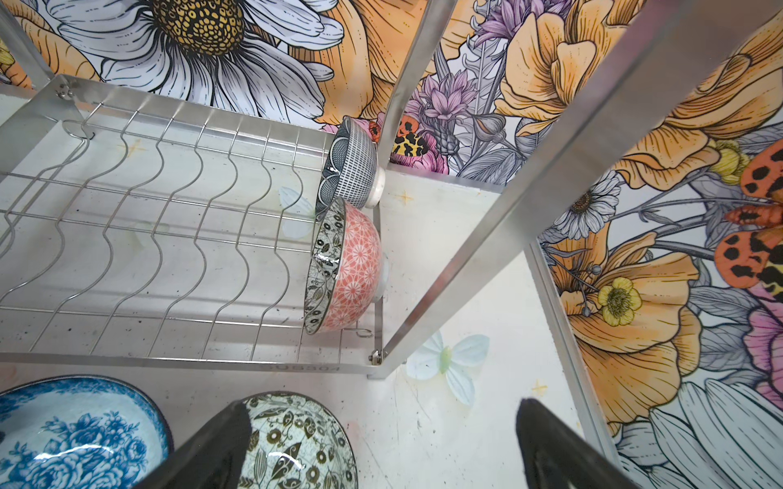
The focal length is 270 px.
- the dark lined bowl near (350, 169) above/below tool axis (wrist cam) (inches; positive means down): -1.6
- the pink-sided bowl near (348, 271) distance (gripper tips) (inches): 4.6
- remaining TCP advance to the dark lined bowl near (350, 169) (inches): 8.5
